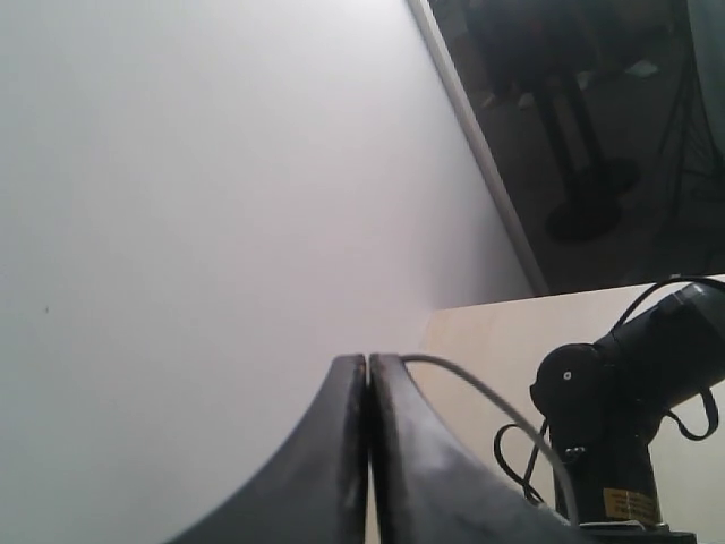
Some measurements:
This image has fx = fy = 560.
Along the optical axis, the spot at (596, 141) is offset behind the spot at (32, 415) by 218 cm.
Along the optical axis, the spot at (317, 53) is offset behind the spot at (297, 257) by 14 cm.
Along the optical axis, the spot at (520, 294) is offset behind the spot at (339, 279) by 68 cm.
